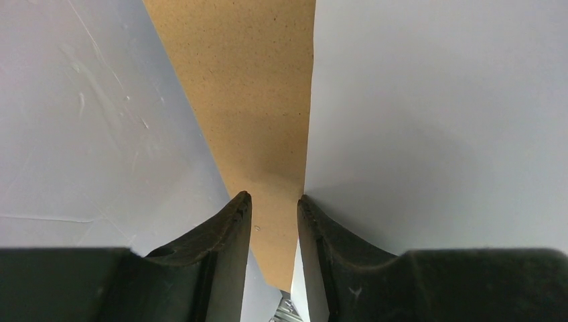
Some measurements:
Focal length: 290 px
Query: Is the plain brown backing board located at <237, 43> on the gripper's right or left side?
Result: left
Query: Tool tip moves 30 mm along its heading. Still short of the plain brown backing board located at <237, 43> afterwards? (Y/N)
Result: N
